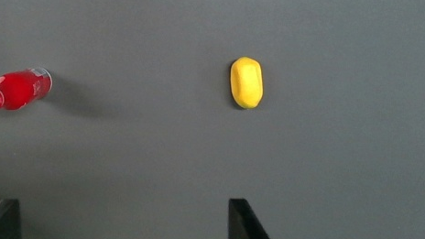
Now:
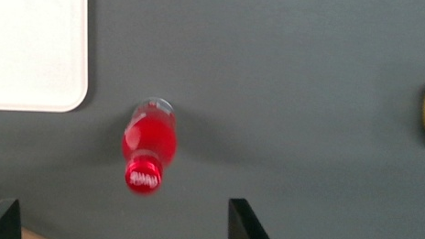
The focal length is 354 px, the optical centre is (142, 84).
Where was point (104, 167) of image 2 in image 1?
[0, 118]
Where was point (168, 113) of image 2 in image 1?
[37, 74]
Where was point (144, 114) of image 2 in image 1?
[13, 73]
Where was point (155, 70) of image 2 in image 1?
[37, 46]
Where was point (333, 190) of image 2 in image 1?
[168, 138]
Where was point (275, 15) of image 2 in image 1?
[122, 8]
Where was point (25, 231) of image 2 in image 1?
out of view
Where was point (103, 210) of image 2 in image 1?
[0, 150]
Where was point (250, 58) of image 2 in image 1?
[105, 39]
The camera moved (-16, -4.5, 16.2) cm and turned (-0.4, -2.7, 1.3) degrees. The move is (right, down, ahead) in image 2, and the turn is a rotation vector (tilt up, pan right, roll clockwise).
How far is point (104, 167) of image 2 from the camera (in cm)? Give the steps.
In image 1: (0, 118)
Lens distortion: small
Corrected for the turn = (0, 118) rotated by (0.4, 2.7, -1.3) degrees = (20, 118)
Shift in x = 20 − 104 = -84 px
Pixels from centre = 20 − 142 = -122 px
Depth = (focal length × move right − pixels from centre × move ahead) / shift = (354 × (-16) − (-122) × 16.2) / (-84) = (-5664 − (-1976.4)) / (-84) = -3687.6 / (-84) = 43.9 cm
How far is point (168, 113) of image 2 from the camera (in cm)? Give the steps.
In image 1: (37, 74)
Lens distortion: small
Corrected for the turn = (37, 74) rotated by (0.4, 2.7, -1.3) degrees = (55, 74)
Shift in x = 55 − 168 = -113 px
Pixels from centre = 55 − 142 = -87 px
Depth = (focal length × move right − pixels from centre × move ahead) / shift = (354 × (-16) − (-87) × 16.2) / (-113) = (-5664 − (-1409.4)) / (-113) = -4254.6 / (-113) = 37.7 cm
